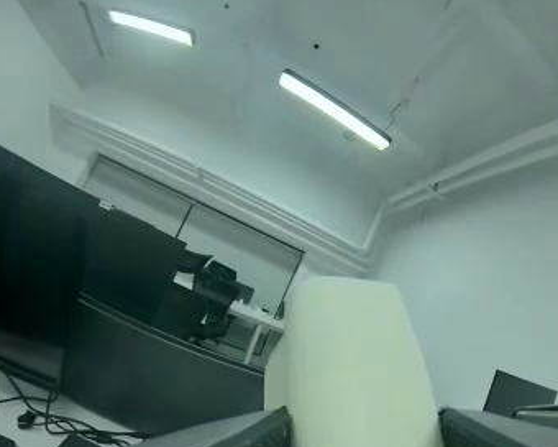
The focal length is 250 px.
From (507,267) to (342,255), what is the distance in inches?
96.00

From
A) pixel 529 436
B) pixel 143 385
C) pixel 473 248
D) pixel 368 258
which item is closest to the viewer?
pixel 529 436

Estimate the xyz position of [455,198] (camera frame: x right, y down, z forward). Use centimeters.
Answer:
(203.4, -41.1, 247.9)

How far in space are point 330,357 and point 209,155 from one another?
383.2cm

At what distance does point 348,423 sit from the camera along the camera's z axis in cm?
6.3

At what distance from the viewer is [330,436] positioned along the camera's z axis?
62mm

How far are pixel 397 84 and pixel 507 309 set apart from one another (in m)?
2.39

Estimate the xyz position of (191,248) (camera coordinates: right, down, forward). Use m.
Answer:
(-1.316, 0.343, 3.835)

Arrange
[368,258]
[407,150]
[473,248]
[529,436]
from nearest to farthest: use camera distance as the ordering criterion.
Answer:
[529,436]
[473,248]
[407,150]
[368,258]

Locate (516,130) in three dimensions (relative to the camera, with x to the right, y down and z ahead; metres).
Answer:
(2.175, -1.101, 1.717)

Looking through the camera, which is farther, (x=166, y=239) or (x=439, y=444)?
(x=166, y=239)

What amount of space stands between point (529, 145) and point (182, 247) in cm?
236.3

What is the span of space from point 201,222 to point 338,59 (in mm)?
2824

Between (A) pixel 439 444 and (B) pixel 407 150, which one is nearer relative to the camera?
(A) pixel 439 444

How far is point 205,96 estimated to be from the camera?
12.565 ft

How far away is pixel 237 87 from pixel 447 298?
3.81m

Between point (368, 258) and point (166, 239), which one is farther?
point (368, 258)

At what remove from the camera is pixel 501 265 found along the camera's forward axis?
4.555 feet

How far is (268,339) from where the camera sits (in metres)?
3.50

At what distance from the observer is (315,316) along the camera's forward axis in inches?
3.86

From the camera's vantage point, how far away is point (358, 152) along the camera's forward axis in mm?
3414

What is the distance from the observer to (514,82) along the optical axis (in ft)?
4.78

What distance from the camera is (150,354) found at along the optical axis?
1.647 feet
